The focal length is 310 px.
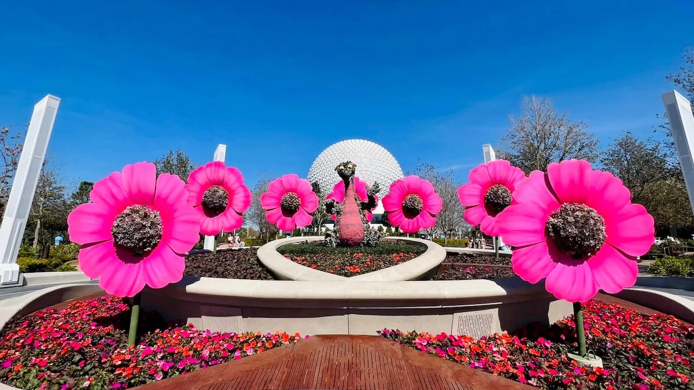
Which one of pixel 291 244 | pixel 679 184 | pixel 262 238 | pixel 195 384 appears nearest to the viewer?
pixel 195 384

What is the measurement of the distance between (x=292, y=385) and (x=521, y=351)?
2700 mm

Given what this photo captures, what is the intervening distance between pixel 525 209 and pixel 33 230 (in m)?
40.1

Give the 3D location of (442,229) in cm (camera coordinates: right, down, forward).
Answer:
(981, 352, 3216)

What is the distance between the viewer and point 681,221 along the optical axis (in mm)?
21641

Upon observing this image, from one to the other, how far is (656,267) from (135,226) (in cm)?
1502

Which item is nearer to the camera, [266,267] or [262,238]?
[266,267]

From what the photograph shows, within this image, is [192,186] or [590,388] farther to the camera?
[192,186]

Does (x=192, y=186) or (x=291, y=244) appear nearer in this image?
(x=192, y=186)

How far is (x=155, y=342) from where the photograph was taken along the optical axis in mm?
3854

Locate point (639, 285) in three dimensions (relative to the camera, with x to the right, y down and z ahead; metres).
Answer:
(7.95, 2.47, 8.47)

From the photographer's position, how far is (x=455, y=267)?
23.6 ft

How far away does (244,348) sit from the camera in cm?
361

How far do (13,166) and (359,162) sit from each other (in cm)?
3245

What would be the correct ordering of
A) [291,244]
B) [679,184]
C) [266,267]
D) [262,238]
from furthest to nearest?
1. [262,238]
2. [679,184]
3. [291,244]
4. [266,267]

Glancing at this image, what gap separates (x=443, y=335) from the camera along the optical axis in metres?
3.84

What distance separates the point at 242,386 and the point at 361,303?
5.08 feet

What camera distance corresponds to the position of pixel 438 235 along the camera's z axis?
3956cm

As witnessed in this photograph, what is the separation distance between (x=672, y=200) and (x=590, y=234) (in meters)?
26.3

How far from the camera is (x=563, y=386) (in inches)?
115

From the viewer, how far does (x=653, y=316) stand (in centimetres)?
530

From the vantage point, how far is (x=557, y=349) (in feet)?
12.1

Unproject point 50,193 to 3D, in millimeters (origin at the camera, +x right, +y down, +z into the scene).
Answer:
(-22109, -86, 23219)
